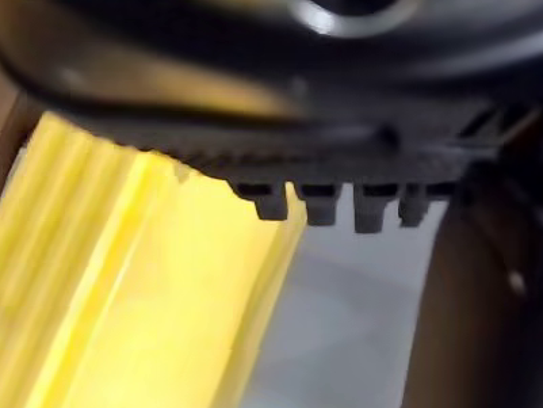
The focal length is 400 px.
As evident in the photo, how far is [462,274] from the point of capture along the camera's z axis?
54 millimetres

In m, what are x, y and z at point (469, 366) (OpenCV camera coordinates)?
(0.027, 0.022, 0.050)

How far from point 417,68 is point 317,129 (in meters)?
0.015

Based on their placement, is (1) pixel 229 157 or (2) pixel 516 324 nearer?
(2) pixel 516 324

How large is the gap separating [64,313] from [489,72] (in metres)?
0.168

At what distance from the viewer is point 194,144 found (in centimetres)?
6.6

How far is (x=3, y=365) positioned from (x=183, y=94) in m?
0.161

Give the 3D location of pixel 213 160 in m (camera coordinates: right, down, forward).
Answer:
(-0.010, -0.007, 0.075)

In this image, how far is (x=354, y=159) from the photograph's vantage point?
65mm

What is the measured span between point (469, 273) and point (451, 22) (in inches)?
1.23

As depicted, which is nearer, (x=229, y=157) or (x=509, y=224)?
(x=509, y=224)

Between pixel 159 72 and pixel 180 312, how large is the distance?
24.0 centimetres

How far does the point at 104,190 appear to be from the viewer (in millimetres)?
172

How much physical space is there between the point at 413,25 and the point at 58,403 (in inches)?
7.30

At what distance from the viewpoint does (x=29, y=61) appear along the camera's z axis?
0.189 ft

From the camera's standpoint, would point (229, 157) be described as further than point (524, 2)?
Yes

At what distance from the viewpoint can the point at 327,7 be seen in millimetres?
47

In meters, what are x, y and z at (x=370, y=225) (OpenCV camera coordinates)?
(0.032, 0.007, 0.128)

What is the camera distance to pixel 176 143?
0.067 meters

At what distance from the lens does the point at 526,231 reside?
0.044 metres

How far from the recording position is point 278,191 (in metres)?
0.111
